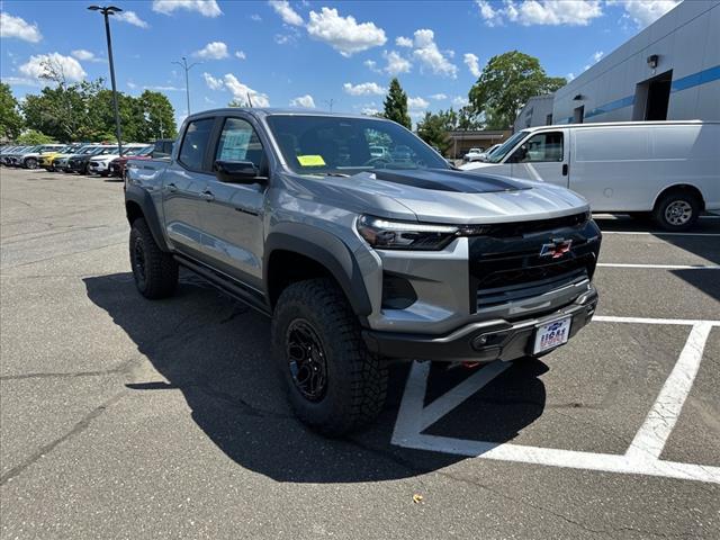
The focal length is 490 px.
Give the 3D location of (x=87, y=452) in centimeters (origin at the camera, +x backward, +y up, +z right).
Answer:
(-273, -101, -151)

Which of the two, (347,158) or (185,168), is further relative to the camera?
(185,168)

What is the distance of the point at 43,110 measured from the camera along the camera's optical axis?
6806cm

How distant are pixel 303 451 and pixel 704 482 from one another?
6.69 feet

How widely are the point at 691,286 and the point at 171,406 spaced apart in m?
5.67

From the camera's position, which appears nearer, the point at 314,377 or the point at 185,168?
the point at 314,377

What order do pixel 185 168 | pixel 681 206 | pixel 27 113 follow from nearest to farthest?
pixel 185 168 → pixel 681 206 → pixel 27 113

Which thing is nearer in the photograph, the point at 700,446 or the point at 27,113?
the point at 700,446

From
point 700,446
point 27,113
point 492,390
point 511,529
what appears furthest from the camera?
point 27,113

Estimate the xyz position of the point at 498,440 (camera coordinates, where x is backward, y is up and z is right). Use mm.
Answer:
(-2830, -981, 800)

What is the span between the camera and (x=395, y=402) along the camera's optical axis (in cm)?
329

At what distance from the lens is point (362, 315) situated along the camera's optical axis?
7.84 ft

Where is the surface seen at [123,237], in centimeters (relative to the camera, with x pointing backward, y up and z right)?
(-923, 60, -444)

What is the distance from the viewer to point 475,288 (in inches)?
90.1

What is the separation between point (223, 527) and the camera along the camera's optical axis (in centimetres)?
219

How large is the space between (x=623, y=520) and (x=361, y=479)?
1.21 meters

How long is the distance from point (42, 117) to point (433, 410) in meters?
81.8

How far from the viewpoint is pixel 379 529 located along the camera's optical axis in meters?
2.18

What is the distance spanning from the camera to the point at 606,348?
4031 mm

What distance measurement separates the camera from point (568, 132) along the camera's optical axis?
367 inches

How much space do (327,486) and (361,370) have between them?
0.59 meters

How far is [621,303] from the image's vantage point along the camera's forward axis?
5145 mm

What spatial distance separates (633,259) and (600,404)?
4.65 m
